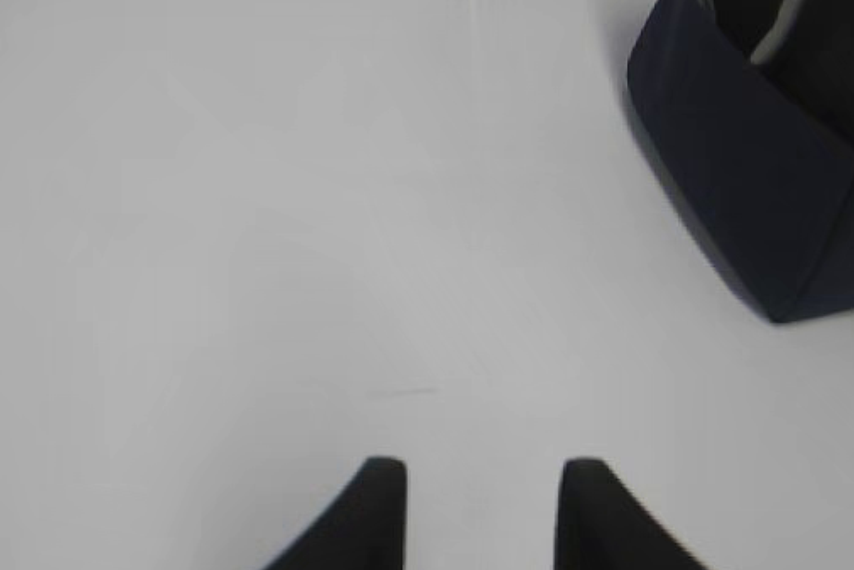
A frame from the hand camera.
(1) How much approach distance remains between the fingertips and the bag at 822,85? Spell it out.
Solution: Twenty-nine centimetres
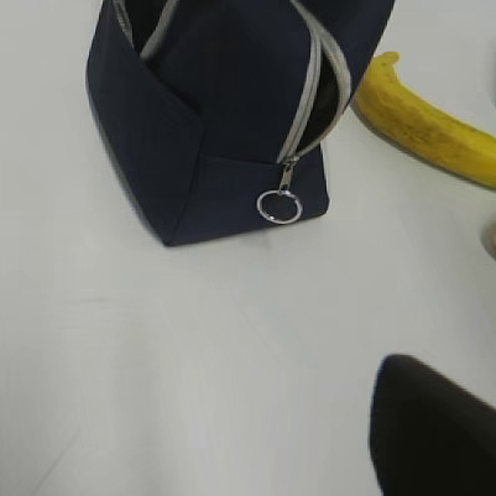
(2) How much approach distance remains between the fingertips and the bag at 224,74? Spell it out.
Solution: Twenty centimetres
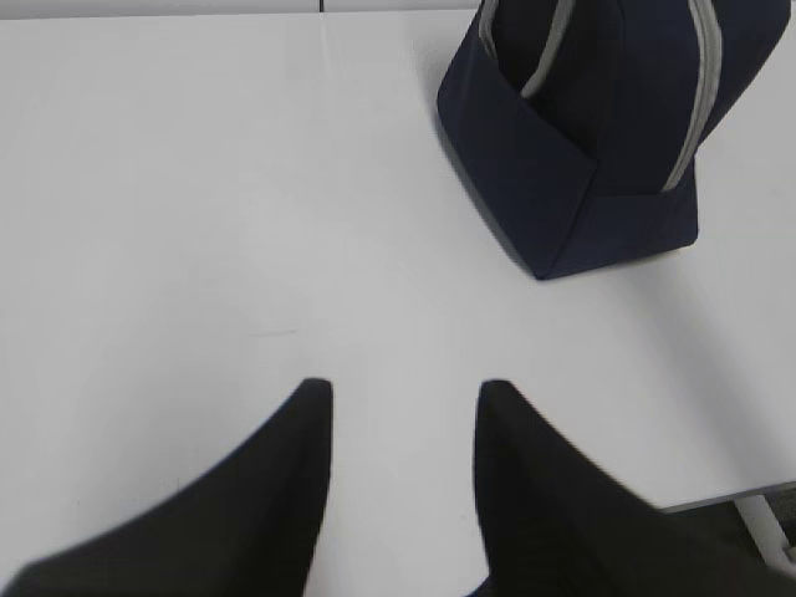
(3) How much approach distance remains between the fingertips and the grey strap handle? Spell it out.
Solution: Thirty-three centimetres
